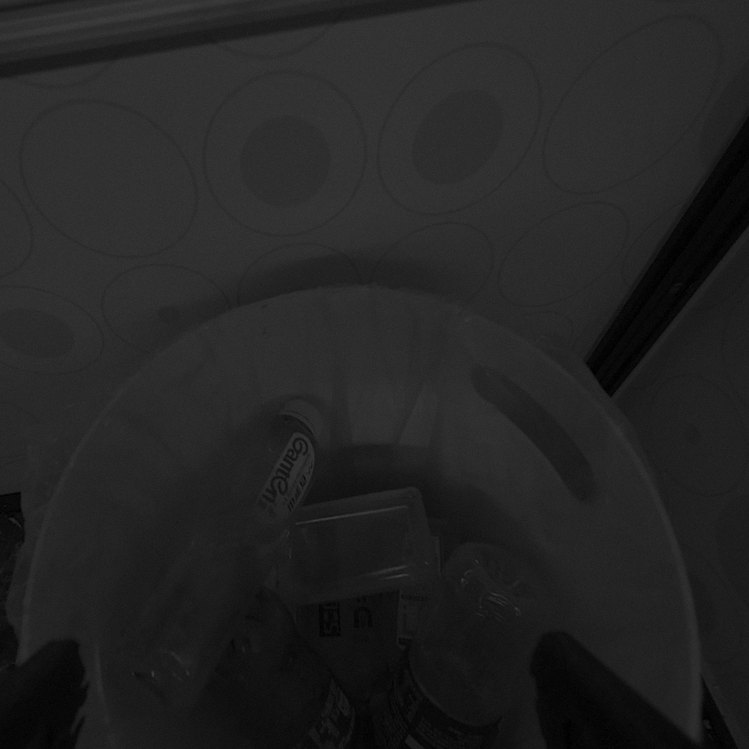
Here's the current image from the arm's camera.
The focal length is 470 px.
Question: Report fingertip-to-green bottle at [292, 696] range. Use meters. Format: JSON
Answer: {"answer_m": 0.205}

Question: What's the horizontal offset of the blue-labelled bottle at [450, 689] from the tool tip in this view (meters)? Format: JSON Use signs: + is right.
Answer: {"right_m": 0.082}

